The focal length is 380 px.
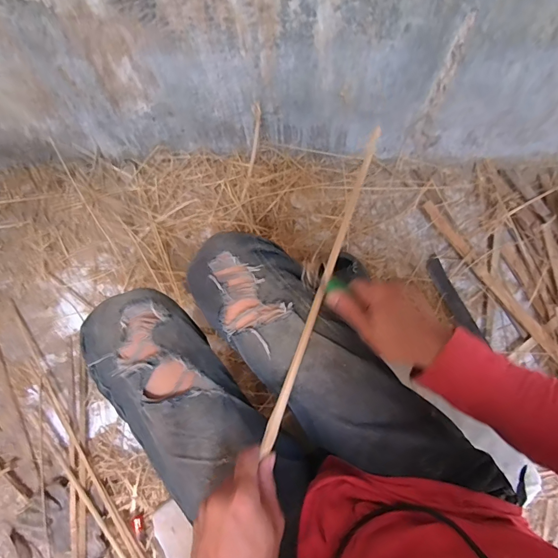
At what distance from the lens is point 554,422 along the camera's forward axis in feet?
1.167

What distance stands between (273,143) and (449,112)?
0.426 metres

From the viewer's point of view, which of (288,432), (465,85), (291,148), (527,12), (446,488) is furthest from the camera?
(291,148)

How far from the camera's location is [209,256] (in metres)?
0.459

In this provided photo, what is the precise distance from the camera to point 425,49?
0.775 m

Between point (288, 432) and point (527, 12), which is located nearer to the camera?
point (288, 432)

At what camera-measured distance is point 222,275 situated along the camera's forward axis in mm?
442

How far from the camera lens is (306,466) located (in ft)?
1.545

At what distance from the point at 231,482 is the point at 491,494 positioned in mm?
305

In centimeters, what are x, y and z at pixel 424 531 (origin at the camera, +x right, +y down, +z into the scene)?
(14.9, 25.8, 35.4)

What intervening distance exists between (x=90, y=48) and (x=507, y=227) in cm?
98.0

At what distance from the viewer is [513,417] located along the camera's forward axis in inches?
15.10

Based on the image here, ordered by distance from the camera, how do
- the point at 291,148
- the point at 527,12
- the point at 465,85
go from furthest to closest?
1. the point at 291,148
2. the point at 465,85
3. the point at 527,12

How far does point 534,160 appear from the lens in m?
1.027

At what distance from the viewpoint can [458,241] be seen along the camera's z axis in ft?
2.990

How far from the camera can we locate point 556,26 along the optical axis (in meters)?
0.715

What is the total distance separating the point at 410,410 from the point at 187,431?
0.263 metres

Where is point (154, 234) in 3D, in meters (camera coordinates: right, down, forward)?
(-0.309, -0.106, 0.984)

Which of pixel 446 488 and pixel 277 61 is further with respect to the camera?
pixel 277 61

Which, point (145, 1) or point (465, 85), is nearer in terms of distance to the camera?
point (145, 1)

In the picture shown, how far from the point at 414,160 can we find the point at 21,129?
39.71 inches

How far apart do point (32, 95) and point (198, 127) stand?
14.05 inches

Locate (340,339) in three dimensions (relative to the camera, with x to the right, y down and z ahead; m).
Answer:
(0.076, 0.076, 0.445)
